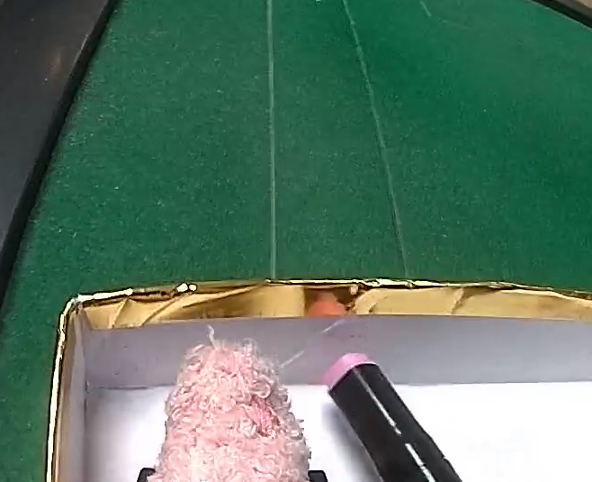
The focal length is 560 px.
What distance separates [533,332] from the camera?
15.4cm

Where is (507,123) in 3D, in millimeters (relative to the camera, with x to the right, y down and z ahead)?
(116, -68, 287)

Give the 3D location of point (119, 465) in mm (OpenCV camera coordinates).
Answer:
(-44, 55, 125)

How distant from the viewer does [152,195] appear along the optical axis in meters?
0.191

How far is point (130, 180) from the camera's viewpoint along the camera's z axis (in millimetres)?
193

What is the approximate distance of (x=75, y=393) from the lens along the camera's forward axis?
11.7 centimetres

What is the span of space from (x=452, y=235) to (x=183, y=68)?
139mm

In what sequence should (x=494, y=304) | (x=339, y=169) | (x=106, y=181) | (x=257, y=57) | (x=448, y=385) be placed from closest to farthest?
(x=494, y=304) → (x=448, y=385) → (x=106, y=181) → (x=339, y=169) → (x=257, y=57)

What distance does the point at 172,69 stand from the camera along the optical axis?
0.794 feet

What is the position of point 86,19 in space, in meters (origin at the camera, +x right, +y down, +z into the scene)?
(-0.097, -0.114, 0.246)

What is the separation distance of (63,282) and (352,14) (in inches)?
9.68

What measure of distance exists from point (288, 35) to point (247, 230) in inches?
5.62

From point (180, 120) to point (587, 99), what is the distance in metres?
0.291

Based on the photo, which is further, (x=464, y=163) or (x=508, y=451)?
(x=464, y=163)

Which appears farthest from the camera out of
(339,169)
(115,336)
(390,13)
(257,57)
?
(390,13)

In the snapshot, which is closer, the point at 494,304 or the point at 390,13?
the point at 494,304

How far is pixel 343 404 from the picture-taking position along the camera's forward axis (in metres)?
0.140

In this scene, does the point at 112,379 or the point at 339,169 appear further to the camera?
the point at 339,169

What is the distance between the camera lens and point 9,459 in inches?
4.78

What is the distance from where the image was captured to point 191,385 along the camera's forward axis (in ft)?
0.312

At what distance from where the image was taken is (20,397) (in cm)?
13.3

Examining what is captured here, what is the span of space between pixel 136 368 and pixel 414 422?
0.235ft

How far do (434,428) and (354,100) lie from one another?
15.9cm
